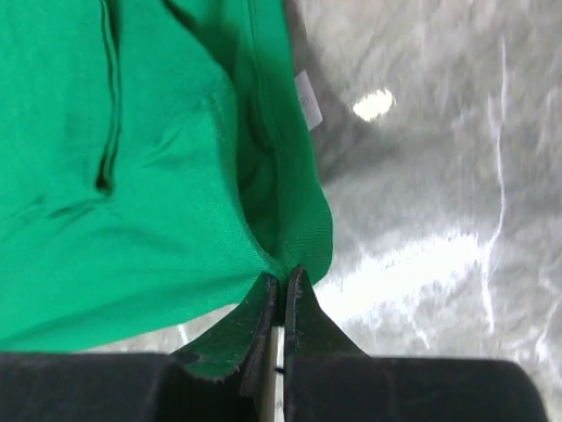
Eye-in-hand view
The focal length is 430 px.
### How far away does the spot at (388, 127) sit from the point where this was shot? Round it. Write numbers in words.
twenty centimetres

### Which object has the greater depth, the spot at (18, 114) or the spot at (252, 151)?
the spot at (18, 114)

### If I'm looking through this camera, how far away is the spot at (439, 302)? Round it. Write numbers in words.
twenty-one centimetres

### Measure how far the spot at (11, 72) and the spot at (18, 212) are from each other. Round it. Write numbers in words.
eleven centimetres

